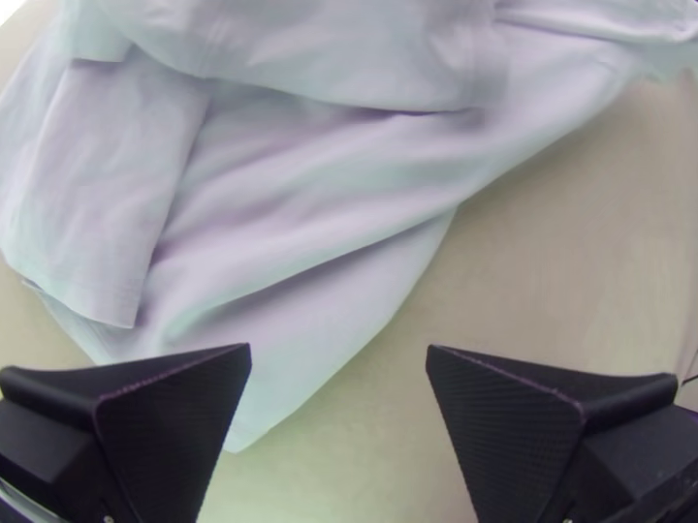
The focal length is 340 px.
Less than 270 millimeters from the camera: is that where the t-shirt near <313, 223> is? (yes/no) Yes
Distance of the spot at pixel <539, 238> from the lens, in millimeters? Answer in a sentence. The photo places the spot at pixel <539, 238> at a depth of 186 millimeters.
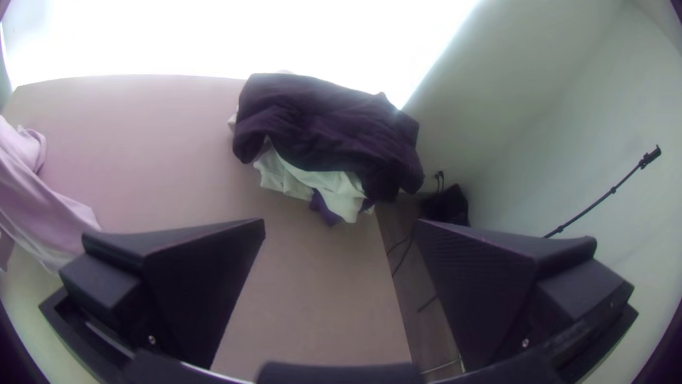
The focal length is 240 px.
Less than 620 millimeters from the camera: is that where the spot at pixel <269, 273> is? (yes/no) Yes
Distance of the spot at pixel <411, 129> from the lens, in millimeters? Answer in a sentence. The photo places the spot at pixel <411, 129> at a depth of 388 millimeters.
